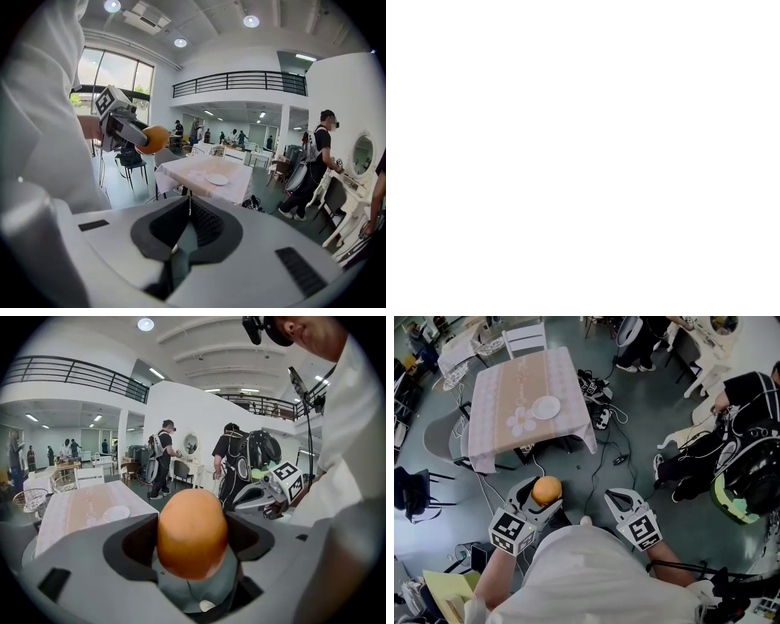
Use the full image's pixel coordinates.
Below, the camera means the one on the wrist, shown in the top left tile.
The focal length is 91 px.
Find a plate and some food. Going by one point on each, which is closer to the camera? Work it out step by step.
Plate: pixel (217, 180), depth ~ 60.6 cm
Food: pixel (154, 139), depth ~ 18.7 cm
Depths: 18.7 < 60.6
Answer: food
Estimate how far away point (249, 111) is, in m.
4.08
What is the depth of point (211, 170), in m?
0.79
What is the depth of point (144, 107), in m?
4.05
